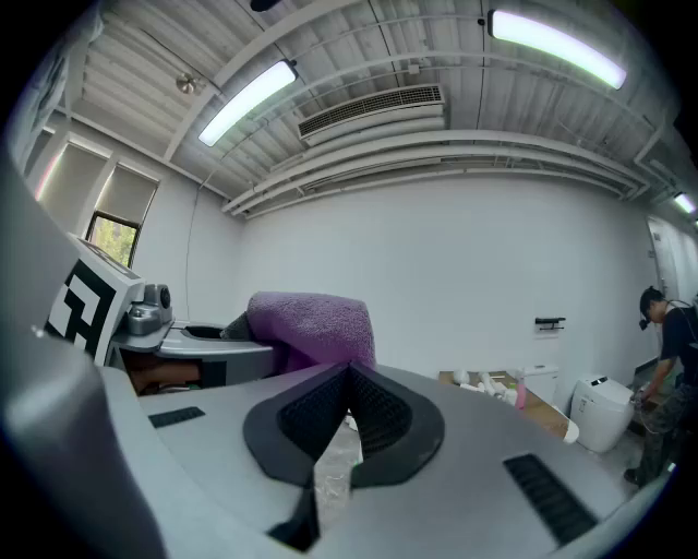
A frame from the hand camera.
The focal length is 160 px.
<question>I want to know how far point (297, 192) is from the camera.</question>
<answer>I'd estimate 2.1 m.</answer>
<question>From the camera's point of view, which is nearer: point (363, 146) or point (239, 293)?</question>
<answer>That would be point (363, 146).</answer>
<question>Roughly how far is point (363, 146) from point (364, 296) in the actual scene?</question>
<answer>Roughly 1.4 m in a straight line.</answer>
